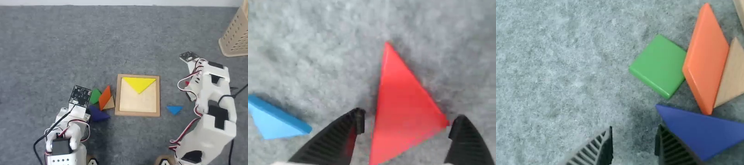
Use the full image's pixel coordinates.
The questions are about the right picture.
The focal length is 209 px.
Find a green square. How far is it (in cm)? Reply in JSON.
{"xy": [658, 66], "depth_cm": 13.3}
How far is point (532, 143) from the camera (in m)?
0.159
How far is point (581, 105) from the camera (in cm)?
15.4
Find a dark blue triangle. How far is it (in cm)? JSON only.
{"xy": [709, 132], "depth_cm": 12.1}
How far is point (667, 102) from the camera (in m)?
0.140
